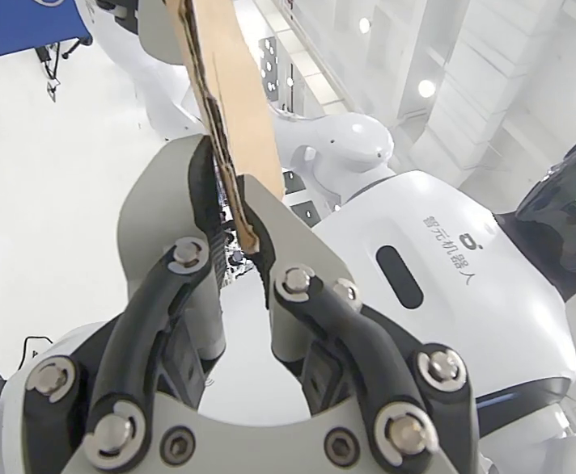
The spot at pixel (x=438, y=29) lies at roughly 398 cm from the camera.
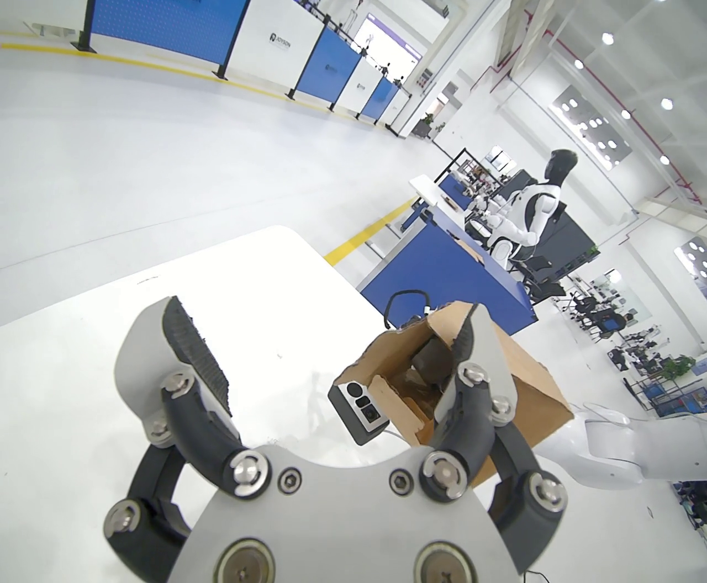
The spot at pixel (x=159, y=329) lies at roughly 8 cm from the camera.
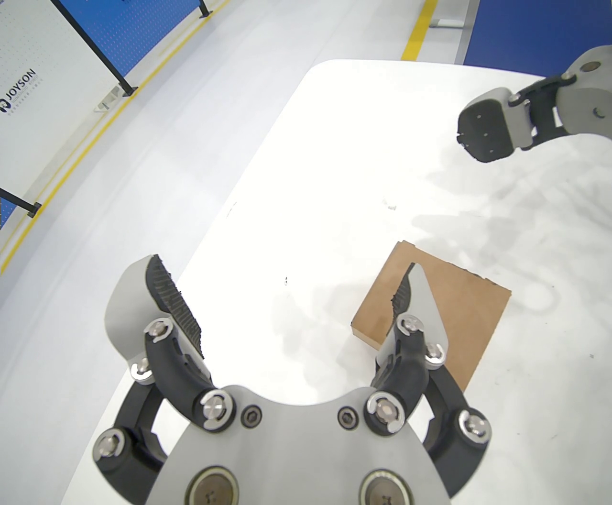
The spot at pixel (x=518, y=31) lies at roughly 59 cm from the camera.
